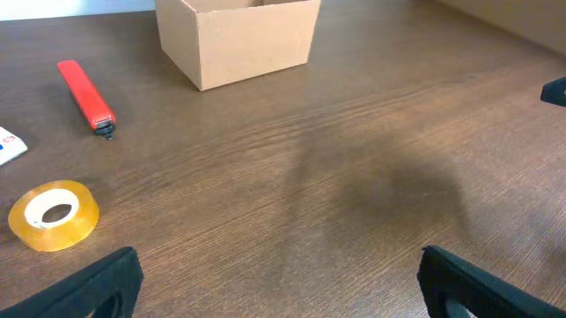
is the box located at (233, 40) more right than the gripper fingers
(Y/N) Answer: N.
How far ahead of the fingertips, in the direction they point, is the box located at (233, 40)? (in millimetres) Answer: Still 317 mm.
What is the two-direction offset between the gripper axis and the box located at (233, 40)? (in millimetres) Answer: The in-plane displacement from the gripper axis to the box located at (233, 40) amounts to 63 mm to the left and 49 mm up.
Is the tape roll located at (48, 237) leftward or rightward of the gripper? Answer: Left, I think.
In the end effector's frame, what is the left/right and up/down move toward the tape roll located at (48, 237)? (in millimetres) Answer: Move 172 mm to the left and 71 mm down.
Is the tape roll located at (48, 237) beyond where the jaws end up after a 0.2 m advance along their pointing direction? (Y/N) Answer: N.
